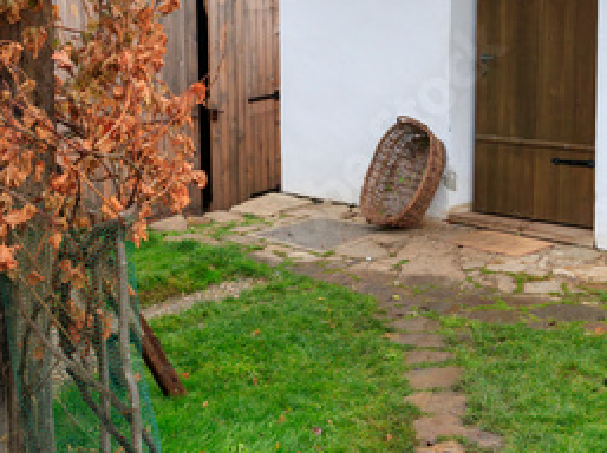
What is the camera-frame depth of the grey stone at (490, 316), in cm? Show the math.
Edge pixels: (466, 316), (518, 316)
Real span across the line of sight ≈ 29.5 cm
Span in the image = 518 − 466 = 52 px
Focal length ≈ 1060 px
Depth = focal length × real span / span in the image = 1060 × 29.5 / 52 = 601.3 cm
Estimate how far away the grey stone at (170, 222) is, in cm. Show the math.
Edge pixels: (149, 228), (187, 220)
Real span across the line of sight ≈ 30.2 cm
Span in the image = √((187 − 149)² + (228 − 220)²) = 39 px
Depth = focal length × real span / span in the image = 1060 × 30.2 / 39 = 820.8 cm
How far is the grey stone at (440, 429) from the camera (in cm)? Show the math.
Edge pixels: (414, 432), (463, 422)
Real span across the line of sight ≈ 21.4 cm
Span in the image = √((463 − 414)² + (432 − 422)²) = 50 px
Depth = focal length × real span / span in the image = 1060 × 21.4 / 50 = 453.7 cm
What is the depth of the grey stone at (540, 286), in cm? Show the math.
Edge pixels: (522, 286), (563, 286)
Real span across the line of sight ≈ 25.1 cm
Span in the image = 563 − 522 = 41 px
Depth = focal length × real span / span in the image = 1060 × 25.1 / 41 = 648.9 cm
